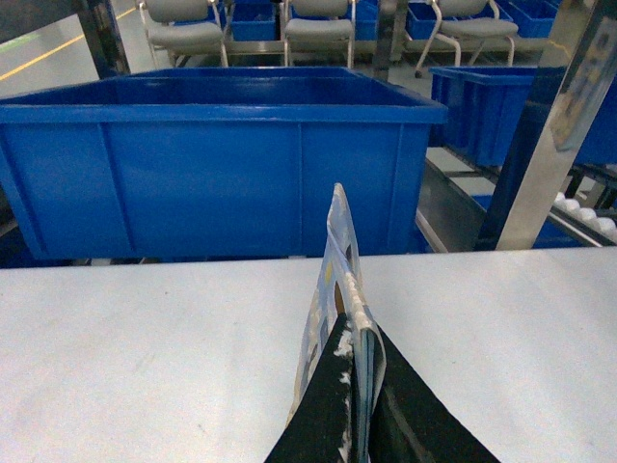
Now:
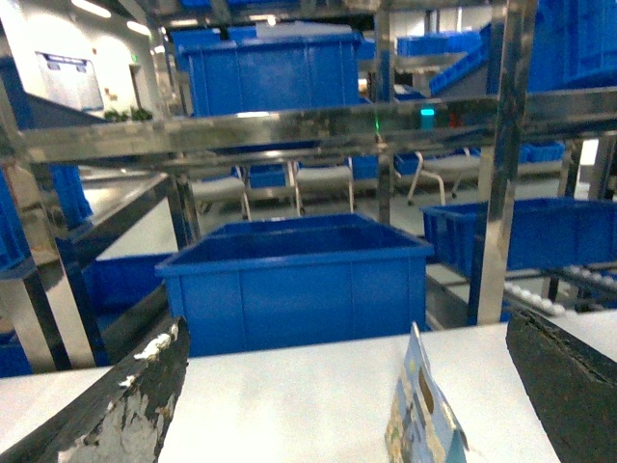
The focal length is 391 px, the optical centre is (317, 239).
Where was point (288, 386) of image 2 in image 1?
[159, 330]
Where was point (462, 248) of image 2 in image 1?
[479, 126]
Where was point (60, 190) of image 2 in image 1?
out of view
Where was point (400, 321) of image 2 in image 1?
[375, 226]
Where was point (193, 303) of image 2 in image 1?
[33, 172]
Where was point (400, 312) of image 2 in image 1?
[377, 210]
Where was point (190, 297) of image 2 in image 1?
[25, 161]
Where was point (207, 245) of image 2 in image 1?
[110, 88]
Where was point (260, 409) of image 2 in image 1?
[95, 373]
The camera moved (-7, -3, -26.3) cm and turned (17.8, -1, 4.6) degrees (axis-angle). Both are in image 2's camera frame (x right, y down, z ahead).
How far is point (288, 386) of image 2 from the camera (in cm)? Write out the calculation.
Same point in image 1: (159, 330)
Lens distortion: small
Corrected for the turn = (159, 330) rotated by (-17.8, 1, -4.6) degrees = (160, 486)
Disparity in x = 160 − 288 = -128 px
Pixels from centre = 160 − 317 = -157 px
Depth = (focal length × move right − pixels from centre × move ahead) / disparity = (391 × (-7) − (-157) × (-26.3)) / (-128) = (-2737 − 4129.1) / (-128) = -6866.1 / (-128) = 53.6 cm
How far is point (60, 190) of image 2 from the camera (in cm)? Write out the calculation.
Same point in image 1: out of view, so can't triangulate
Depth ≈ 76.5 cm
